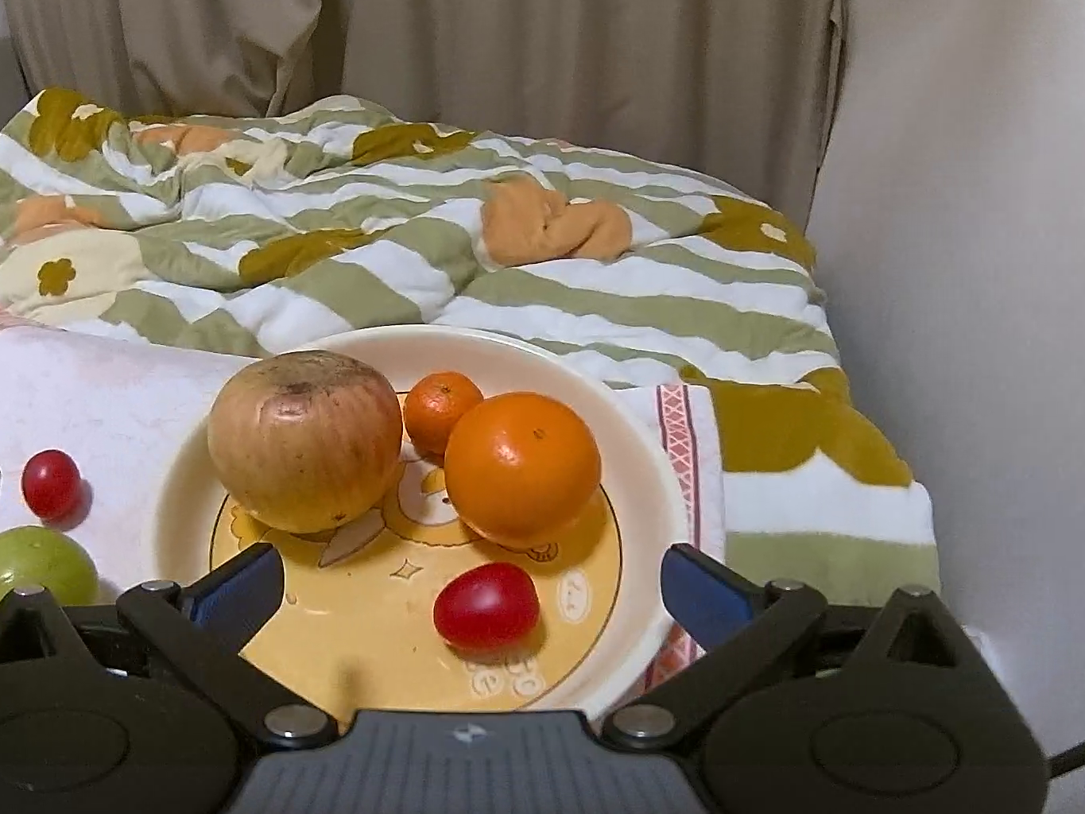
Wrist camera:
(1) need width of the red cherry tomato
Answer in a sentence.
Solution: The span of the red cherry tomato from edge to edge is 1.4 inches.
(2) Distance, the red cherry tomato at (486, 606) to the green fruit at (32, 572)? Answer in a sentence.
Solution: From the red cherry tomato to the green fruit it is 6.2 inches.
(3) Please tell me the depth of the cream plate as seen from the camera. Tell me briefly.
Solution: The depth of the cream plate is 9.2 inches.
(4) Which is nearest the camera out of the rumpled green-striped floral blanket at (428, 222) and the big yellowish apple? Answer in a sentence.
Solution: Of the two, the rumpled green-striped floral blanket and the big yellowish apple, the one nearest the camera is the big yellowish apple.
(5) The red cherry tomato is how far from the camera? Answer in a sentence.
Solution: In this image, the depth of the red cherry tomato is roughly 7.2 inches.
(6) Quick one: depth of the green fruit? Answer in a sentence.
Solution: From where the picture was taken, the green fruit is about 6.2 inches away.
